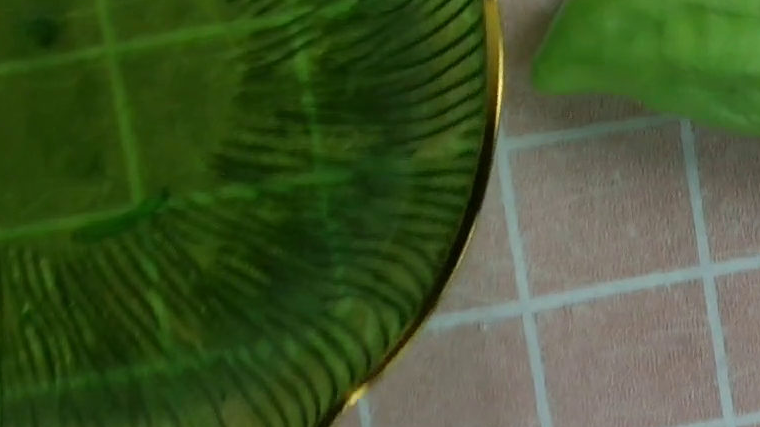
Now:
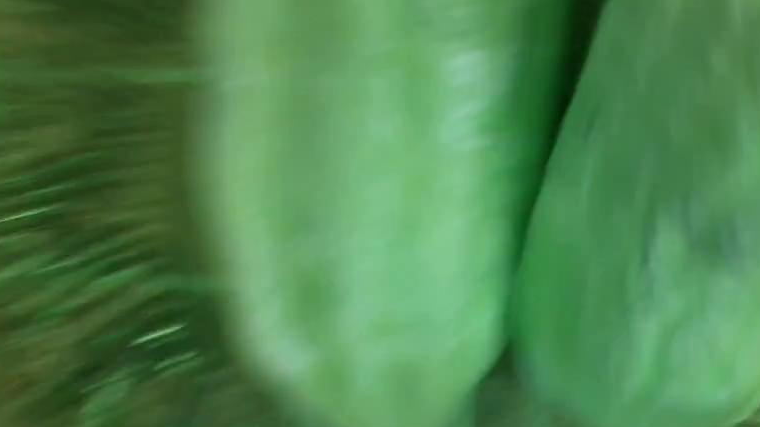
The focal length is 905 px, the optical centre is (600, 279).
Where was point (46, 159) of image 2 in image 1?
out of view
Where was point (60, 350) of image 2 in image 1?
out of view
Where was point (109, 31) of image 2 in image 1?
out of view
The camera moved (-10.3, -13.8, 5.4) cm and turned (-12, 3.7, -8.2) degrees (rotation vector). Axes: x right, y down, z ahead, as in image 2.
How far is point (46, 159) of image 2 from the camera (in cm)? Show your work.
Match in image 1: out of view, so can't triangulate
Estimated depth ≈ 15.1 cm
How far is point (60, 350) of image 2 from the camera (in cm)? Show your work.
Match in image 1: out of view, so can't triangulate
Estimated depth ≈ 16.5 cm
